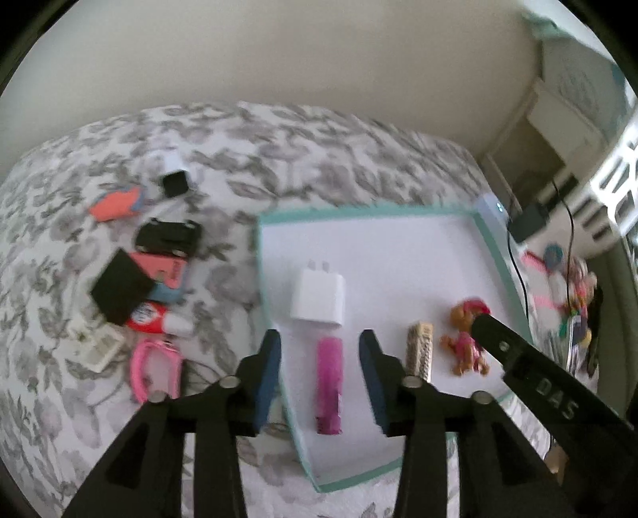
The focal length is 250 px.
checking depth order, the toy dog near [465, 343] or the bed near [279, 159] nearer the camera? The toy dog is closest.
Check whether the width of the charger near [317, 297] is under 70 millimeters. Yes.
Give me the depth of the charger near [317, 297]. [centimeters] It's 18 centimeters away.
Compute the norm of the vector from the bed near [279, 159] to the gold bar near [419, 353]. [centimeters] Close to 27 centimeters.
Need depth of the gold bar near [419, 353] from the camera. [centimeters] Its depth is about 19 centimeters.
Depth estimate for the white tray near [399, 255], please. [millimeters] The camera is 249 millimeters from the white tray near [399, 255].
